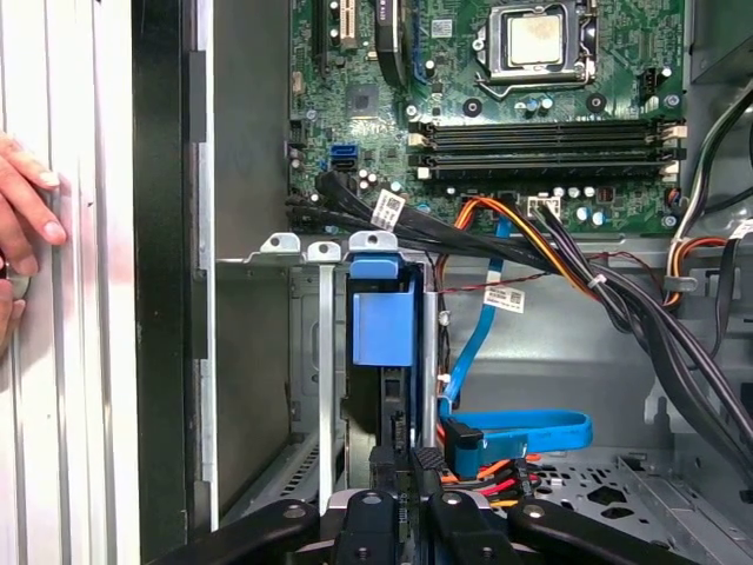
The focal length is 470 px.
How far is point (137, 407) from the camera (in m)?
0.164
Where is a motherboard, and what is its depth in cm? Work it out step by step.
Location: (532, 102)
Edges: (291, 117), (681, 117)
Size in the image = 681 - 291 = 390 px
Actual size ≈ 24.3 cm
Depth = focal length × actual size / size in the image = 470 × 24.3 / 390 = 29.3 cm
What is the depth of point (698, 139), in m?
0.285
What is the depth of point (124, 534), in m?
0.364
